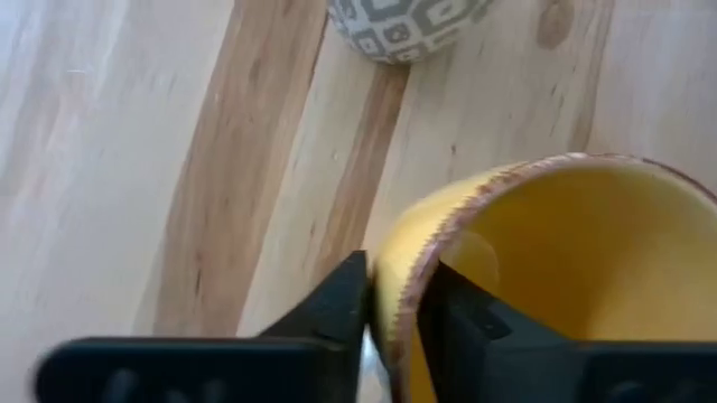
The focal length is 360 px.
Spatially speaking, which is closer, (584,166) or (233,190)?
(584,166)

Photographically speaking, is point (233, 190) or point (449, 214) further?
point (233, 190)

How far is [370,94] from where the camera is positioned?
17.3 cm

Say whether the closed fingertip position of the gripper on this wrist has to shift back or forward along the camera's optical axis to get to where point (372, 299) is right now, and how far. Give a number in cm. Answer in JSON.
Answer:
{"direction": "back", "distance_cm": 1.9}

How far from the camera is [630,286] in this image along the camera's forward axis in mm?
109

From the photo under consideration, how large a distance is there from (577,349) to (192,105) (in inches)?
6.71

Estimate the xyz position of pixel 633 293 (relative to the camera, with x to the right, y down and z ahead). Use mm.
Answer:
(82, 27, 109)

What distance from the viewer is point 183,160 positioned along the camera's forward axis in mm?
162

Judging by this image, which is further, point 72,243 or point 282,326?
point 72,243

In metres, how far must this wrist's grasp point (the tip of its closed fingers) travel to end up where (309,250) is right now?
0.067

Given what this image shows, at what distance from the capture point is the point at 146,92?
0.161 metres

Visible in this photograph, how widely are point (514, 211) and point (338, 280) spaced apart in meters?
0.076

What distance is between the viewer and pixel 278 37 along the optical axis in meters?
0.168

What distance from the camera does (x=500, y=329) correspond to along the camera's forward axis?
63 mm

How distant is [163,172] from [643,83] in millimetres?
245

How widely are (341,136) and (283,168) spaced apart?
31mm

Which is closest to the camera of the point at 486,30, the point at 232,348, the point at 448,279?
the point at 232,348

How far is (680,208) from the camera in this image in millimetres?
82

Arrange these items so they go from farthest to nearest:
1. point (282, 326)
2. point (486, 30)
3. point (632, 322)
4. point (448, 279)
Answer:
1. point (486, 30)
2. point (632, 322)
3. point (448, 279)
4. point (282, 326)

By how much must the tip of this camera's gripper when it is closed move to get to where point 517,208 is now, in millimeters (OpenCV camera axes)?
(44, -18, 16)

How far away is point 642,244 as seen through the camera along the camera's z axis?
9.8 cm

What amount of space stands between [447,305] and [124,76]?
169 mm

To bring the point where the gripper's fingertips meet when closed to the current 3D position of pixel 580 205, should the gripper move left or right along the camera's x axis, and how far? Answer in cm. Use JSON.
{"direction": "right", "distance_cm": 5.2}

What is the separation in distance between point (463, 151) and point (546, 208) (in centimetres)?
6.9

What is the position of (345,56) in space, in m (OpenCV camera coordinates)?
(-0.007, -0.070, 0.172)

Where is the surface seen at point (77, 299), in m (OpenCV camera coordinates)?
(-0.123, 0.041, 0.155)

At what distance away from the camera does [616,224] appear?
0.326 ft
